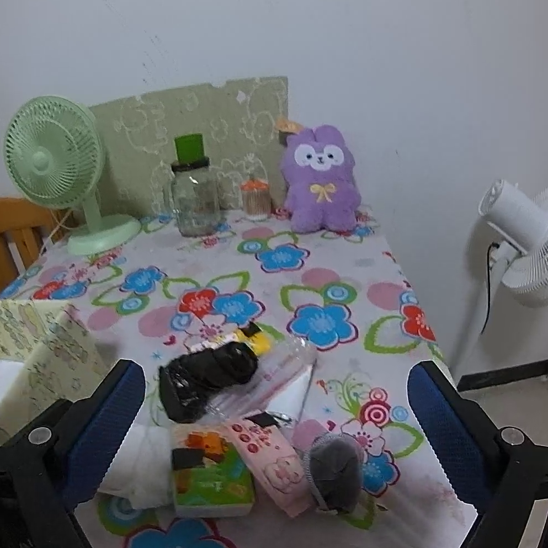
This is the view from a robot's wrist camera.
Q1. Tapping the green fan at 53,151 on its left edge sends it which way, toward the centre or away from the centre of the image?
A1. Toward the centre

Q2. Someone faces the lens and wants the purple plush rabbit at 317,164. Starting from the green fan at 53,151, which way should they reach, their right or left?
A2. Left

